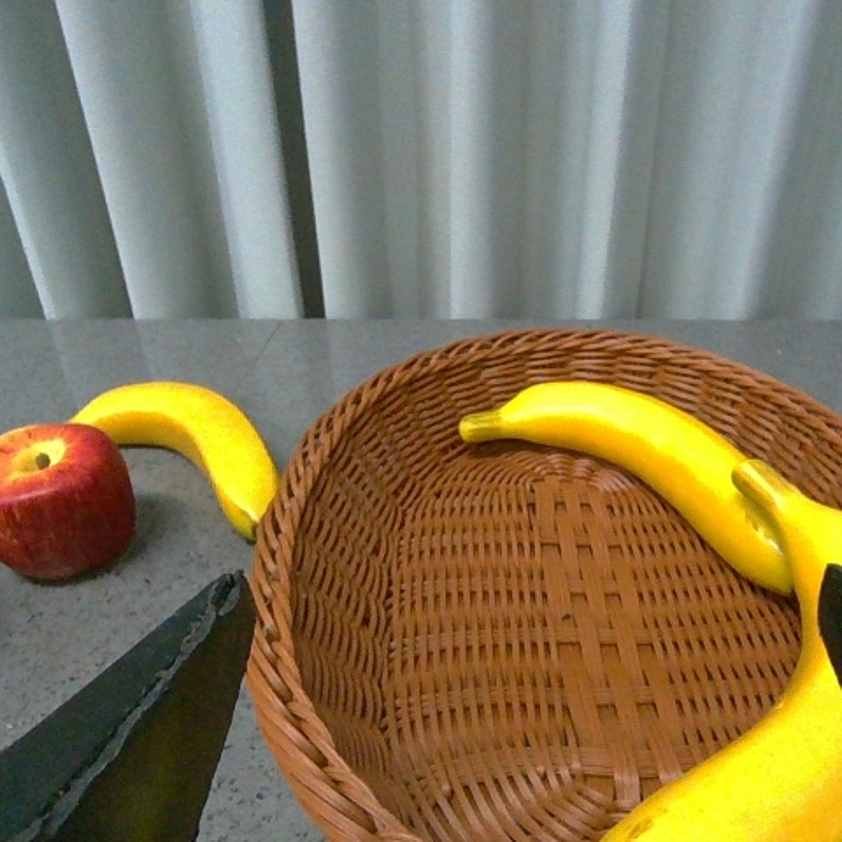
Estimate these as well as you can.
After a 90-degree clockwise rotation of the image, is the finger-side banana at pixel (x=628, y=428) positioned above or below the red apple?
below
Reading the picture like a line of English text, which of the red apple or the finger-side banana would you reach first?
the red apple
